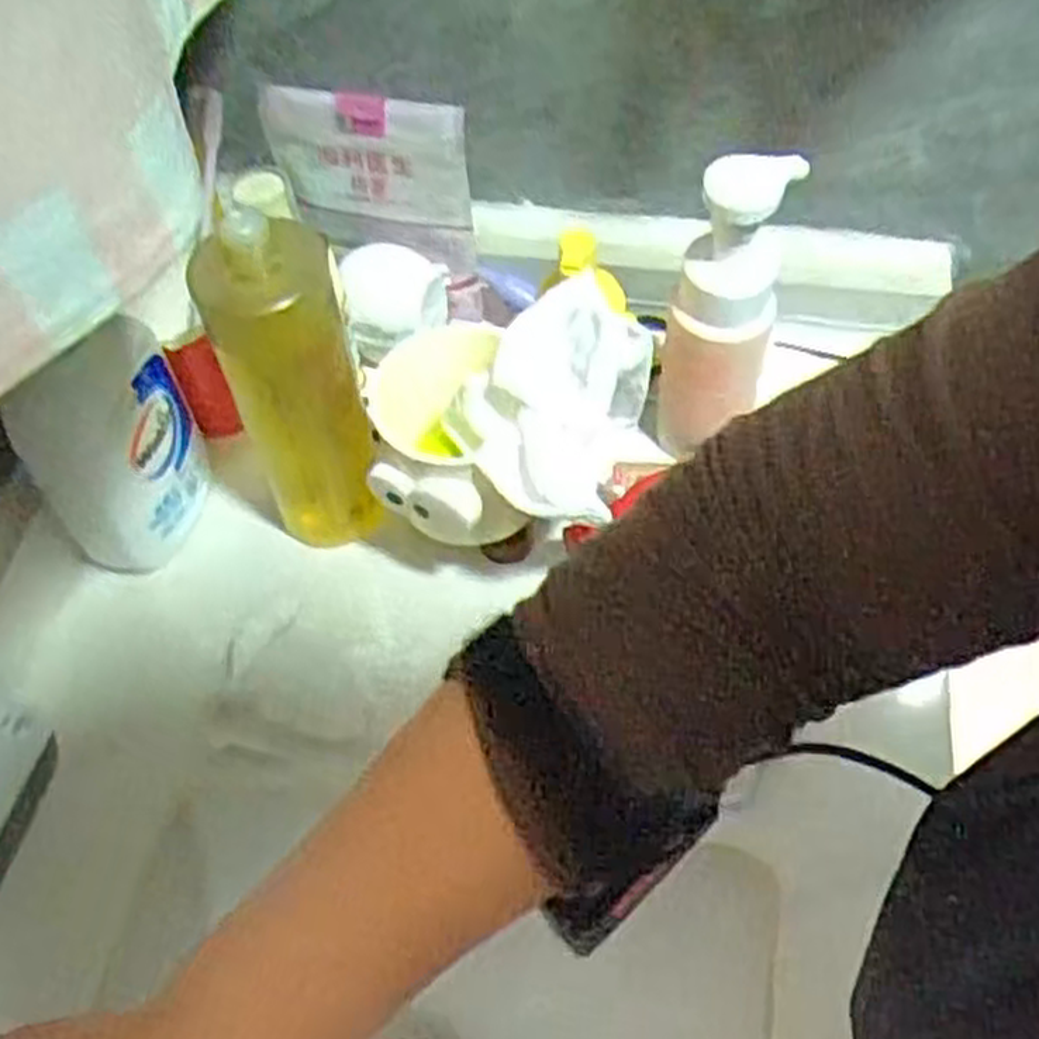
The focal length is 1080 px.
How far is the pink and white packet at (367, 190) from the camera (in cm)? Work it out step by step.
Edge pixels: (260, 124), (465, 124)
Real span ≈ 11.9 cm
Span in the image = 465 - 260 = 205 px
Depth = focal length * real span / span in the image = 1080 * 11.9 / 205 = 62.7 cm
